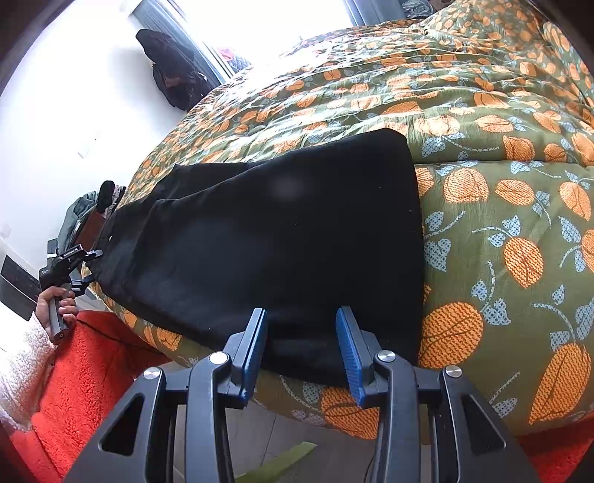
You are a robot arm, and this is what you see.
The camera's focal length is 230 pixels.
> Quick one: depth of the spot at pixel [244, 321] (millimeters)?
138 millimeters
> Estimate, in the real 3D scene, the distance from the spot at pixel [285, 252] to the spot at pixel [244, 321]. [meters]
0.053 meters
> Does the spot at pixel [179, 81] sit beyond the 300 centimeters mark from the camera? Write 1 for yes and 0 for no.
0
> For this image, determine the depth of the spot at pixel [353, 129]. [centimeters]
21.5 centimeters
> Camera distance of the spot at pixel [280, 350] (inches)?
4.7 inches
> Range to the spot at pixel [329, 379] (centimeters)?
10.5 centimeters
